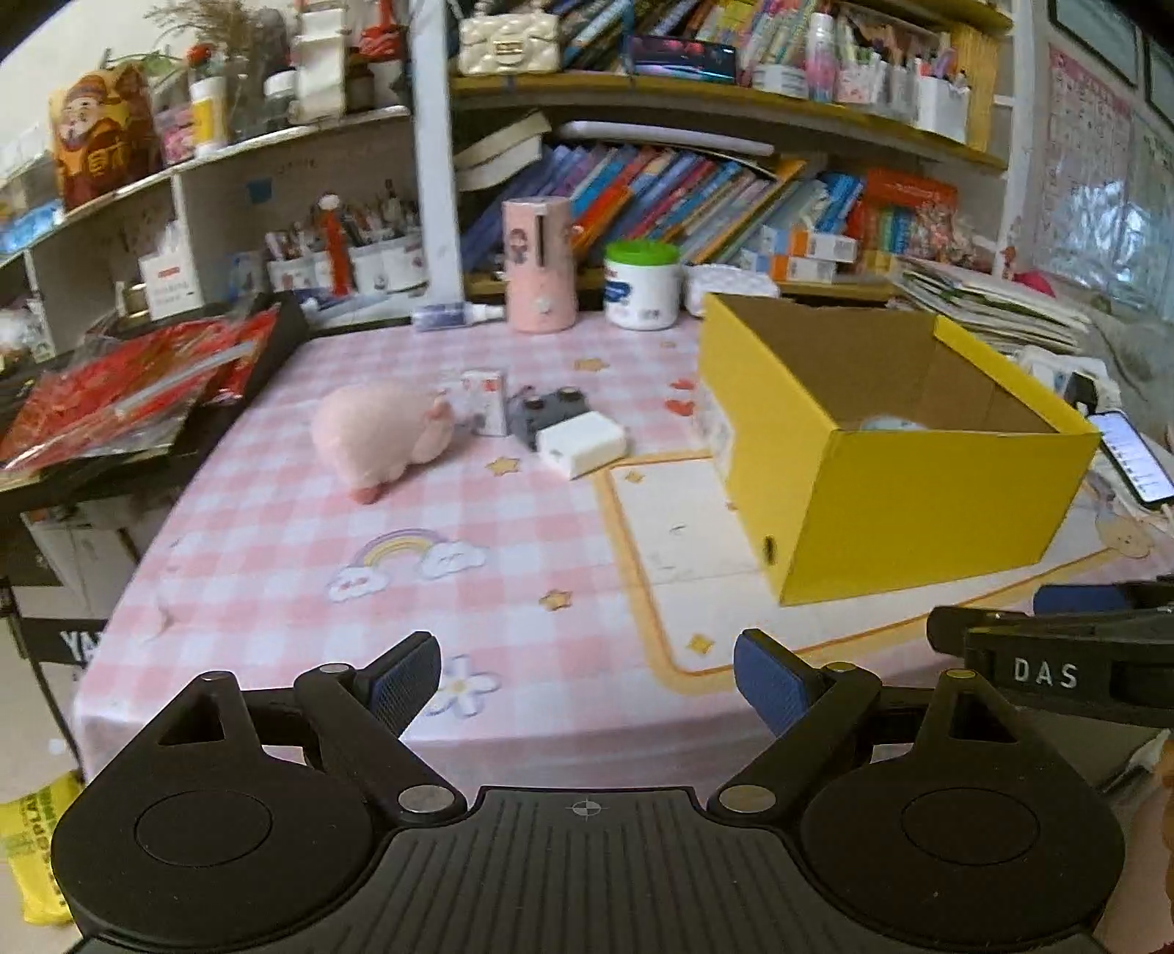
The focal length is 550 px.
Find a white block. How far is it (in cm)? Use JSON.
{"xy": [582, 443], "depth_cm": 40.4}
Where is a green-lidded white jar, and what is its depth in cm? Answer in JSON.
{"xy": [643, 285], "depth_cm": 62.2}
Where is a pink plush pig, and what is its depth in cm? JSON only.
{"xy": [378, 437], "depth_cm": 36.8}
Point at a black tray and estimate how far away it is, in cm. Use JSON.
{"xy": [260, 370], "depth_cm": 55.5}
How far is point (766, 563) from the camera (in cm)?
32.4
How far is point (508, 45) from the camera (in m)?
0.494
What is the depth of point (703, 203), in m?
0.729
